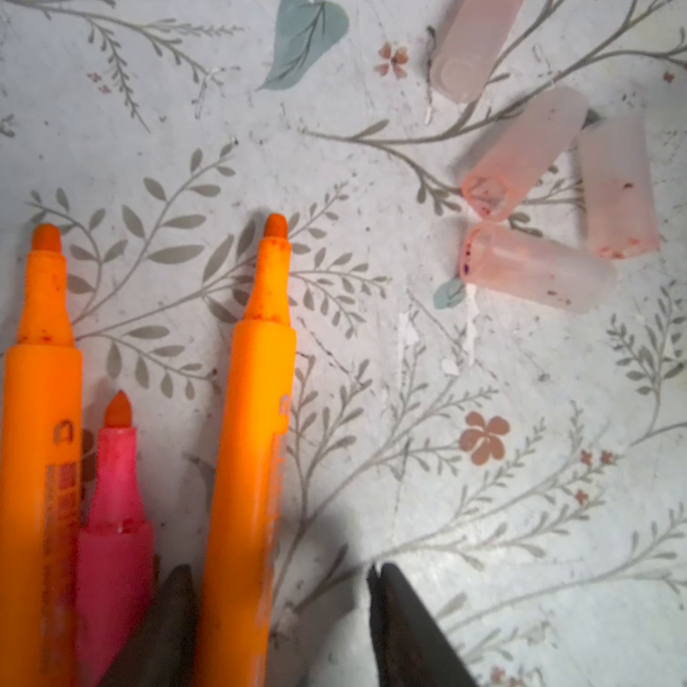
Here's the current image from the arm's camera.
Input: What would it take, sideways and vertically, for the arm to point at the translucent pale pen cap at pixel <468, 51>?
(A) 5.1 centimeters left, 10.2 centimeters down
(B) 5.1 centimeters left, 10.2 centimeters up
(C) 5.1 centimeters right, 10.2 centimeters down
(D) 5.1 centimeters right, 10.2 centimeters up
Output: D
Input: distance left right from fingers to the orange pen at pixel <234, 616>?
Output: 1.0 centimeters left
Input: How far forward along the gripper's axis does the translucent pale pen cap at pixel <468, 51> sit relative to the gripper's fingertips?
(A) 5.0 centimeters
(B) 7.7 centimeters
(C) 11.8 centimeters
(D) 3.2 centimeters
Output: B
